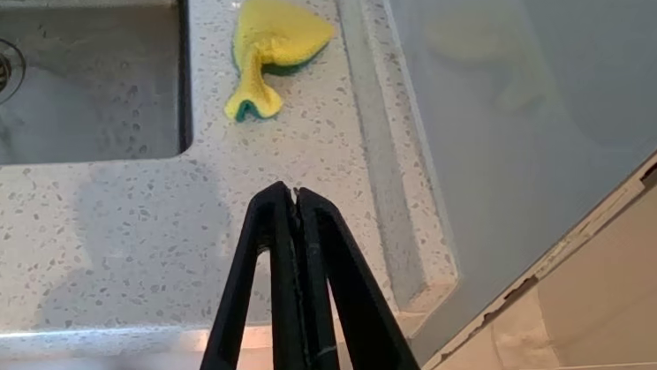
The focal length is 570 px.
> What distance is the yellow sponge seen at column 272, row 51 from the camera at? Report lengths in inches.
13.6in
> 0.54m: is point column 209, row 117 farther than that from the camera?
no
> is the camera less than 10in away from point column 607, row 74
yes
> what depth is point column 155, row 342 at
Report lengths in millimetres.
279mm
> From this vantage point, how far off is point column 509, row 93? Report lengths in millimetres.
224mm
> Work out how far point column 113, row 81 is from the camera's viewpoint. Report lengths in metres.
0.617m
